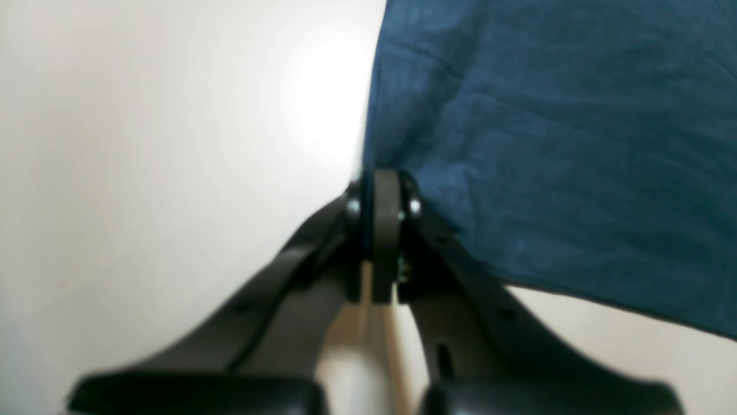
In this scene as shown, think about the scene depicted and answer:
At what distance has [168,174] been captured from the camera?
0.130 m

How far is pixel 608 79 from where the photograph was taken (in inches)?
6.43

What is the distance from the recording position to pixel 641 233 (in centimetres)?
14.9

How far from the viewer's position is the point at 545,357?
53 mm

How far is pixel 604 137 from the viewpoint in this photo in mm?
155

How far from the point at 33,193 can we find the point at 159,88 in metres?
0.065

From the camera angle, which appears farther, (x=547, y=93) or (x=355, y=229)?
(x=547, y=93)

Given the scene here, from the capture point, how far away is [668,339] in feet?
0.450

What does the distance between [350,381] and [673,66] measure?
0.229 m

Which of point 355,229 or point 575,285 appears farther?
point 575,285

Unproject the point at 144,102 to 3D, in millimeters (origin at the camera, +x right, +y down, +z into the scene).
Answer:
(-101, -47, 136)

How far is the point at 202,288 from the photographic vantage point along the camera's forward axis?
0.395 ft

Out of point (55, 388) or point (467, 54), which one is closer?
point (55, 388)

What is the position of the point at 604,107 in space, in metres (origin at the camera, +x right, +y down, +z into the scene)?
(0.117, -0.052, 0.158)

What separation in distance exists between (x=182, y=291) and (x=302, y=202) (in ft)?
0.187

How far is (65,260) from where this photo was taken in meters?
0.121

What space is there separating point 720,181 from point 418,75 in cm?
16.3

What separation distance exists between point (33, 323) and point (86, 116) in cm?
8.5

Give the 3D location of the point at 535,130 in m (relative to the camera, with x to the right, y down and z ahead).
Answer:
(0.077, -0.039, 0.151)

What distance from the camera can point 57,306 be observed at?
0.117 metres

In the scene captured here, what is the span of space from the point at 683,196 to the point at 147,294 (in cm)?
24.8
